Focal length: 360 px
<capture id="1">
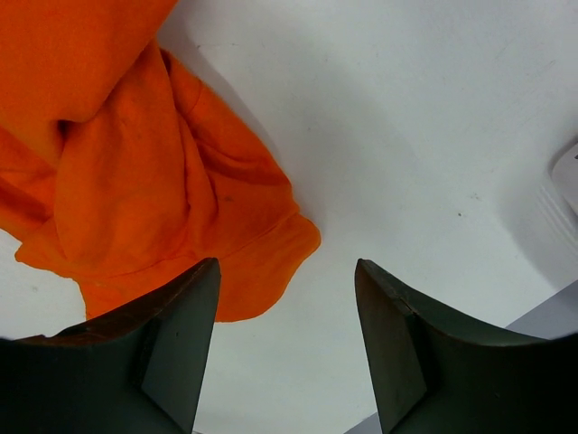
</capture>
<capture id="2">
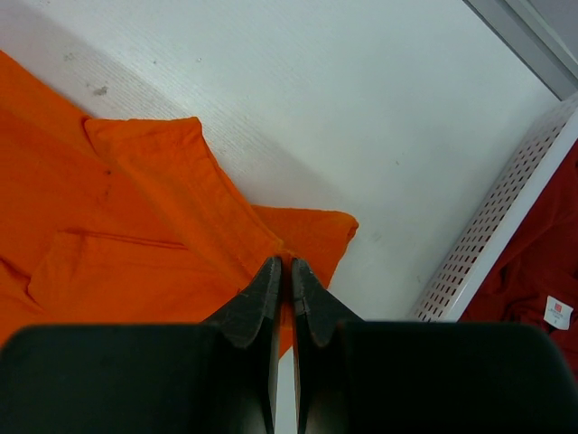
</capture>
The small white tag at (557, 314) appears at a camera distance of 0.34 meters.
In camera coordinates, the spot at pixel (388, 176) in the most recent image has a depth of 0.35 meters.
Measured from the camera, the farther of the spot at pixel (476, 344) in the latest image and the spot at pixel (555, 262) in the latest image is the spot at pixel (555, 262) in the latest image.
